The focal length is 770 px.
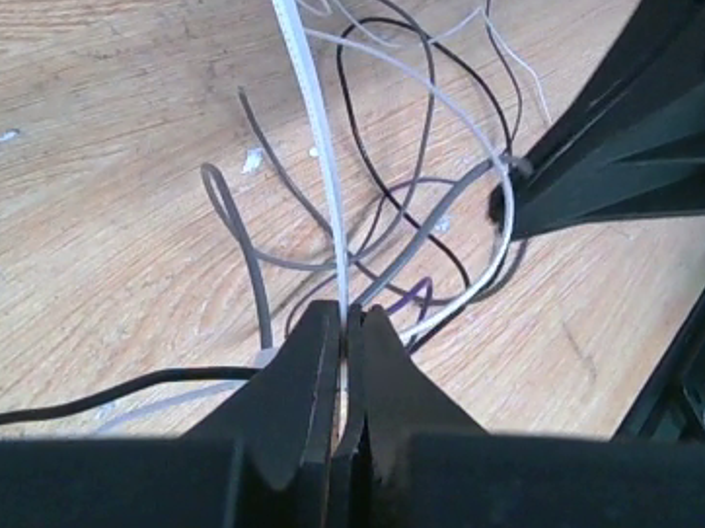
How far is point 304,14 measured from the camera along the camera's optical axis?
0.383 metres

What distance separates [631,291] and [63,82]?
1.236 ft

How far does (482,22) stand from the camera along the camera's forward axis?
474 millimetres

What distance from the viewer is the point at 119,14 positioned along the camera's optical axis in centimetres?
31.9

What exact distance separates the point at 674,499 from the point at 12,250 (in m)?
0.274

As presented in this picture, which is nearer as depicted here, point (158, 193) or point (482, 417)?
point (158, 193)

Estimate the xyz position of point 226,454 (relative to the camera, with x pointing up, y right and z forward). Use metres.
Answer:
(-0.009, -0.006, 0.036)

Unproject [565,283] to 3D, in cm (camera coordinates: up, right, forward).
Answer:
(-1.1, 12.9, 46.4)

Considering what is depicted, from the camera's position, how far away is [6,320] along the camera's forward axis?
26.4 cm

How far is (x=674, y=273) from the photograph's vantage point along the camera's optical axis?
1.789 feet

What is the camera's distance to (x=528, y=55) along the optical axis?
49.8cm

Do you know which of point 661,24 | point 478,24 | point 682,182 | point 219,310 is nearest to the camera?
point 661,24

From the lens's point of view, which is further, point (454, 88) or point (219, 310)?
point (454, 88)

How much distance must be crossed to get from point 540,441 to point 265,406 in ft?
0.198

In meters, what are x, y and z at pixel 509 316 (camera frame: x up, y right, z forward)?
(-0.029, 0.087, 0.426)

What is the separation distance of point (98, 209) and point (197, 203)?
0.143 feet

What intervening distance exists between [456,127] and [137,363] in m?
0.234

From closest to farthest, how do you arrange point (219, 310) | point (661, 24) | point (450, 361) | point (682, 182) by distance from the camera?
point (661, 24) < point (682, 182) < point (219, 310) < point (450, 361)

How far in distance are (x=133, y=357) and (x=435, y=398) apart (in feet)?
0.712

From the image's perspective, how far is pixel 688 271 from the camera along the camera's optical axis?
55.7cm

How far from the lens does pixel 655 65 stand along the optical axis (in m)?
0.221

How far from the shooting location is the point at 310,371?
0.103m

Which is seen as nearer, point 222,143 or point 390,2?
point 222,143
